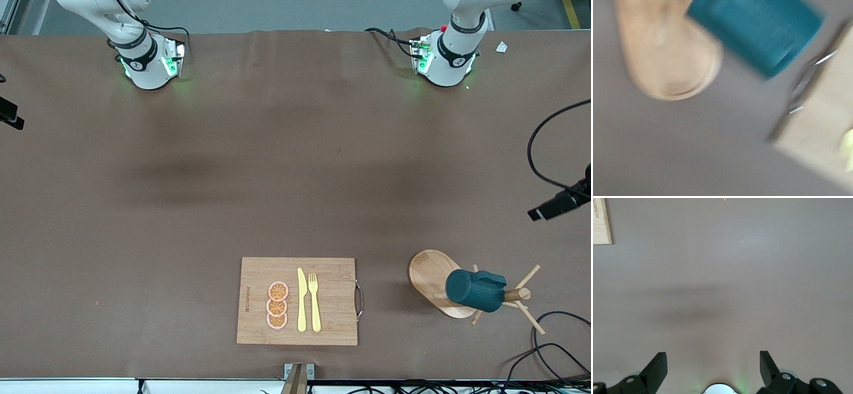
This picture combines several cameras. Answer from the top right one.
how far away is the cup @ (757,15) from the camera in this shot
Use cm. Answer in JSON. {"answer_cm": 28.3}
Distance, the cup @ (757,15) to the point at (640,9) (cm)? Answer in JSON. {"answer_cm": 25.8}
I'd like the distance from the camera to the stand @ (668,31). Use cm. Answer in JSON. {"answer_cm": 51.4}
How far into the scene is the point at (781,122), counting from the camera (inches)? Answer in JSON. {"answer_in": 25.0}
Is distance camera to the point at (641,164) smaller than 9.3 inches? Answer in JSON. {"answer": false}
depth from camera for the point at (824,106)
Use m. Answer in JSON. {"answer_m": 0.637}
